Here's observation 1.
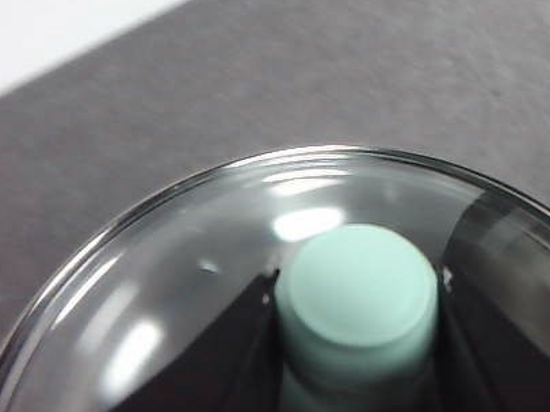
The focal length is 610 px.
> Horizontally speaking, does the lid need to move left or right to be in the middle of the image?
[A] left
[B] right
B
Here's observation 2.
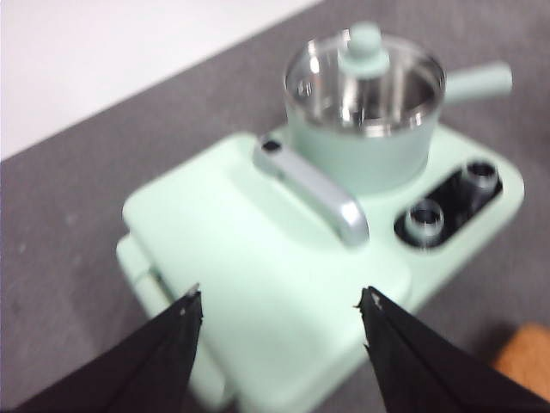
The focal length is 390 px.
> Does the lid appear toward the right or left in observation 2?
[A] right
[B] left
A
